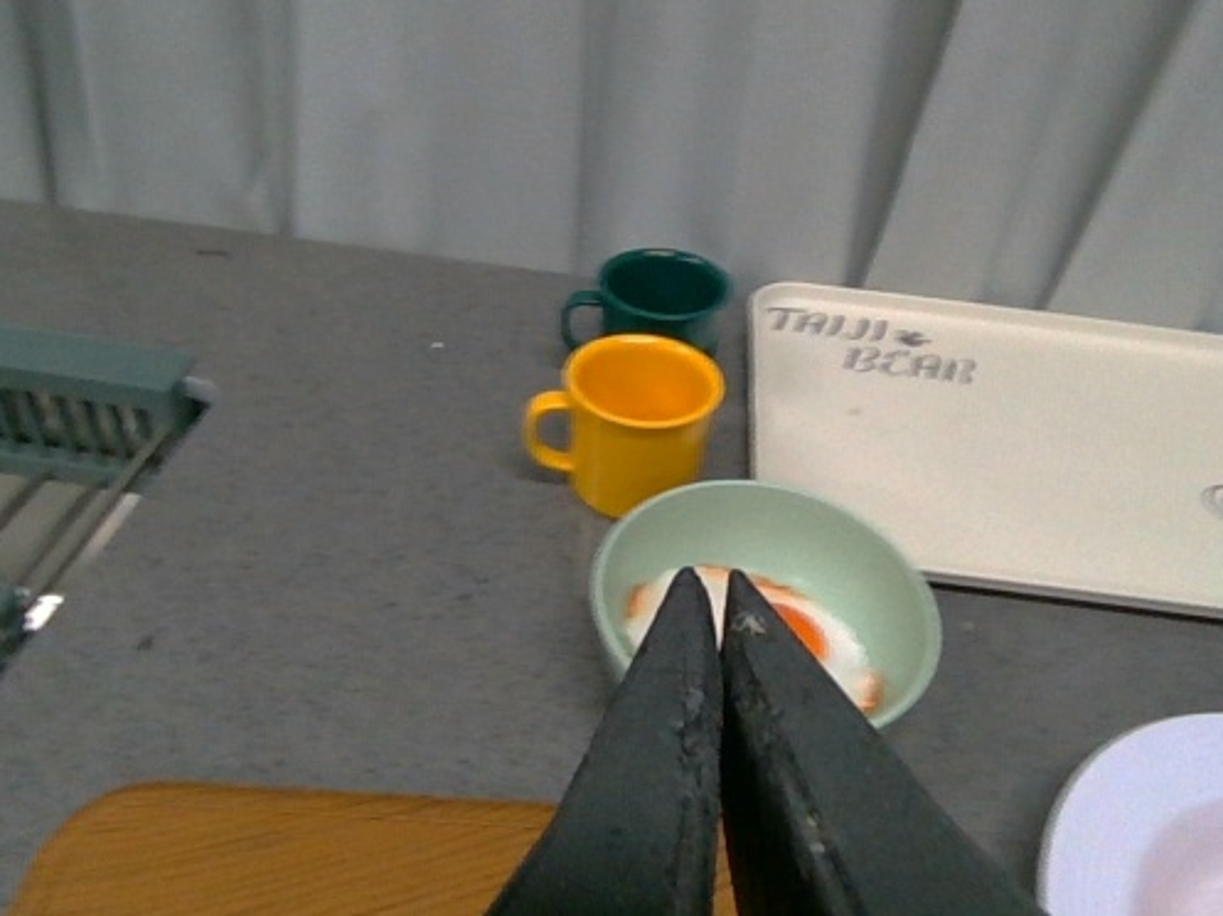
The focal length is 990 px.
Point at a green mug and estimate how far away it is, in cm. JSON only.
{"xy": [653, 291], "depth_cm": 58.2}
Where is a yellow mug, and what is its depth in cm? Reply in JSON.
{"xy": [643, 395], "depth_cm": 50.1}
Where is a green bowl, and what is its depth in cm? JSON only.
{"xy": [781, 533], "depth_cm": 43.3}
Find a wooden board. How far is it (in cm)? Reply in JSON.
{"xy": [178, 887], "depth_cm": 31.5}
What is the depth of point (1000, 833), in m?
0.371
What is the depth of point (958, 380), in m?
0.610
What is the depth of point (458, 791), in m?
0.364
